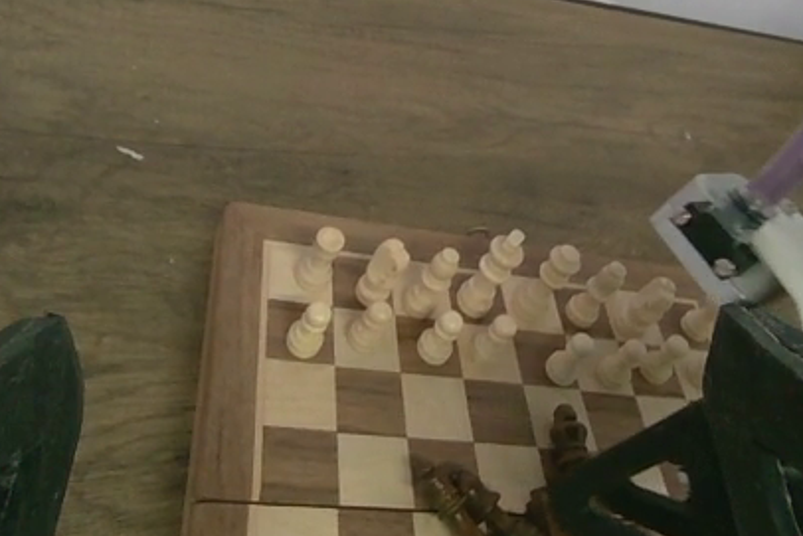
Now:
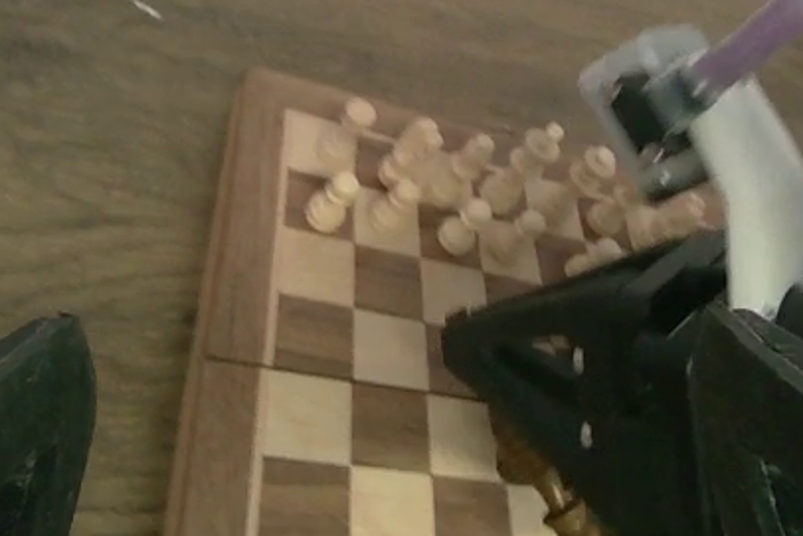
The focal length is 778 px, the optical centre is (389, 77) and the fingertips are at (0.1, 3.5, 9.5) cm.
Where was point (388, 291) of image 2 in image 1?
[370, 411]
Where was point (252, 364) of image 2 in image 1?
[240, 502]
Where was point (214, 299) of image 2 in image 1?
[202, 440]
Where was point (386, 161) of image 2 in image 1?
[361, 281]
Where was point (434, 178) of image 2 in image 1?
[408, 292]
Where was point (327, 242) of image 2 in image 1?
[308, 368]
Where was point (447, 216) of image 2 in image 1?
[425, 327]
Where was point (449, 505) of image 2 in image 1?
out of view
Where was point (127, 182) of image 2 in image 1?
[117, 328]
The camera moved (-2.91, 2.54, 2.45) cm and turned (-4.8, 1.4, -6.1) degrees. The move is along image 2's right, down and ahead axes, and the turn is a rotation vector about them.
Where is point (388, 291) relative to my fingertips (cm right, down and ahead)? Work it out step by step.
Same point in image 1: (370, 411)
Lens distortion: small
Without the rotation = (370, 411) rotated by (4.8, -1.4, 6.1) degrees = (321, 332)
Parallax in x = 321 - 388 = -67 px
Pixels from centre = 321 - 389 = -68 px
Depth = (focal length * move right - pixels from centre * move ahead) / parallax = (778 * (-2.91) - (-68) * 2.45) / (-67) = (-2263.98 - (-166.6)) / (-67) = -2097.38 / (-67) = 31.3 cm
Right of the camera = (x - centre x) * depth / focal length = (388 - 389) * 31.3 / 778 = 0.0 cm
Down from the camera = (y - centre y) * depth / focal length = (291 - 77) * 31.3 / 778 = 8.6 cm
Offset = (right, down, depth) - fingertips = (0.0, 8.6, 31.3) - (0.1, 3.5, 9.5) = (-0.1, 5.1, 21.8) cm
Would the fingertips close on that exact spot? no
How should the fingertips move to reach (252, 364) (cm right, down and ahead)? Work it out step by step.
Same point in image 1: (240, 502)
Lens distortion: small
Without the rotation = (240, 502) rotated by (4.8, -1.4, 6.1) degrees = (187, 405)
Parallax in x = 187 - 252 = -65 px
Pixels from centre = 187 - 389 = -202 px
Depth = (focal length * move right - pixels from centre * move ahead) / parallax = (778 * (-2.91) - (-202) * 2.45) / (-65) = (-2263.98 - (-494.9)) / (-65) = -1769.08 / (-65) = 27.2 cm
Right of the camera = (x - centre x) * depth / focal length = (252 - 389) * 27.2 / 778 = -4.8 cm
Down from the camera = (y - centre y) * depth / focal length = (364 - 77) * 27.2 / 778 = 10.0 cm
Offset = (right, down, depth) - fingertips = (-4.8, 10.0, 27.2) - (0.1, 3.5, 9.5) = (-4.9, 6.5, 17.7) cm
Would the fingertips close on that exact spot? no
